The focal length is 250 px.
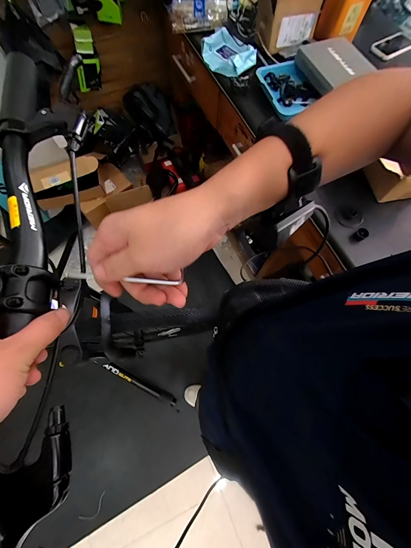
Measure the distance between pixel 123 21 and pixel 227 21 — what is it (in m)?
0.526

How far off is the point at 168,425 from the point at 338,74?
158.2 centimetres

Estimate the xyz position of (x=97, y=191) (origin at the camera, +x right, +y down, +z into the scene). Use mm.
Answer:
(-600, -456, 1378)

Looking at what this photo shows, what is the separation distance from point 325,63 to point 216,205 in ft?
2.858

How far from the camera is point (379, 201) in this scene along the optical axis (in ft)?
2.322

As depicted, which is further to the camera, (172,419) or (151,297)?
(172,419)

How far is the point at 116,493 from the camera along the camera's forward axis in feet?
3.899

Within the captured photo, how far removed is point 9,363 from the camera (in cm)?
16.5

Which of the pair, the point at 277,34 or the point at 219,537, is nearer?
the point at 277,34

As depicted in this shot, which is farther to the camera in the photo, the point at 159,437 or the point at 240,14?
the point at 159,437

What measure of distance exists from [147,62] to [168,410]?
176.5 centimetres

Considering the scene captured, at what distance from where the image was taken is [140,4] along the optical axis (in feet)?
3.448

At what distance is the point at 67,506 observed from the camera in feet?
3.733

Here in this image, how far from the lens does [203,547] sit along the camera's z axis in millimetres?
1288

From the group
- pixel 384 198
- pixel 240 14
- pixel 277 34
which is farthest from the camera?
pixel 240 14

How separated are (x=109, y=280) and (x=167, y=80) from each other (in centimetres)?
152.3

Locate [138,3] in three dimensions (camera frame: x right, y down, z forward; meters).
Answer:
(-0.284, -1.141, 1.047)

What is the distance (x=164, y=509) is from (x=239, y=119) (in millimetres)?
1728

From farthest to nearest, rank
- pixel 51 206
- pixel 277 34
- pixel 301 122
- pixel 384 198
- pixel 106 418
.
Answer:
pixel 51 206, pixel 106 418, pixel 277 34, pixel 384 198, pixel 301 122

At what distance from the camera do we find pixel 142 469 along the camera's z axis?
1238mm

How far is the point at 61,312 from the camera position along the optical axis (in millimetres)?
226

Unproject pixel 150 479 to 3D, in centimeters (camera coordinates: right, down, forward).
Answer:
(-27.4, 102.0, 123.2)

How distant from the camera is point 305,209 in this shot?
0.268 metres
